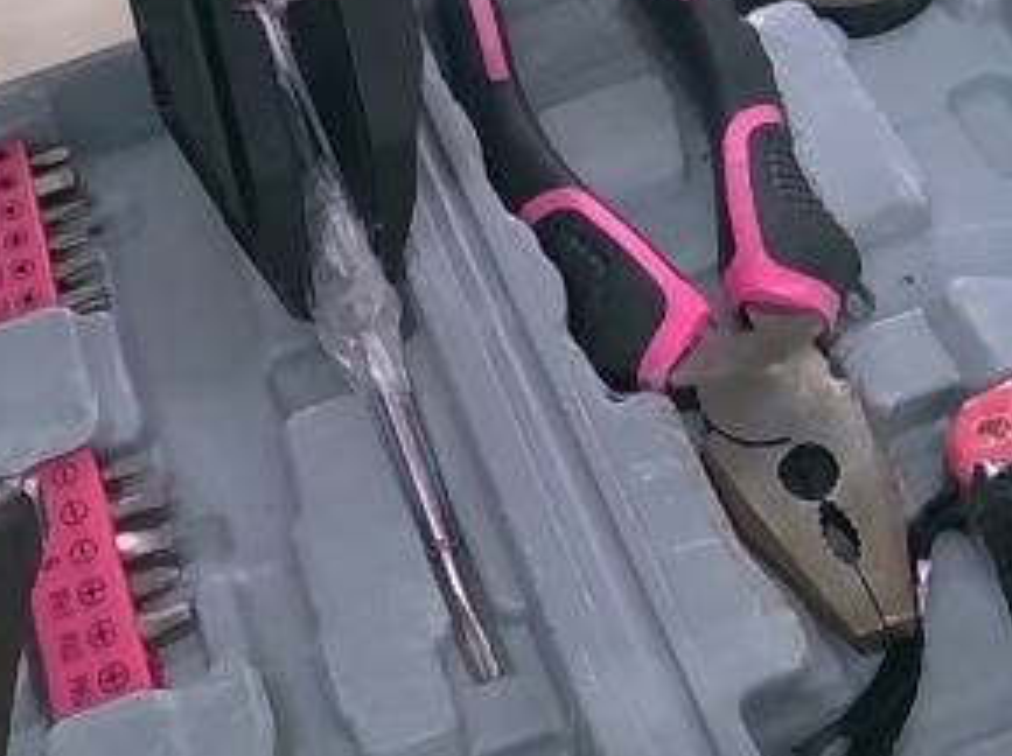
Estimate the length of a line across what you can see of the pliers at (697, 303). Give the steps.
Physical span ≈ 4.8 cm
Endpoints: (585, 356), (846, 235)
Span in pixels = √((846 − 585)² + (356 − 235)²) = 288 px
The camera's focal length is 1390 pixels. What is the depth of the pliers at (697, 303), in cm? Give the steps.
Distance = focal length × physical span / span in pixels = 1390 × 4.8 / 288 = 23.2 cm
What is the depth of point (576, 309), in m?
0.24
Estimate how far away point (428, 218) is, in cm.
25.0
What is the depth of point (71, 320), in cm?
24.9
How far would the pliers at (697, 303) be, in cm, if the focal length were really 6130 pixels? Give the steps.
Distance = focal length × physical span / span in pixels = 6130 × 4.8 / 288 = 102.2 cm
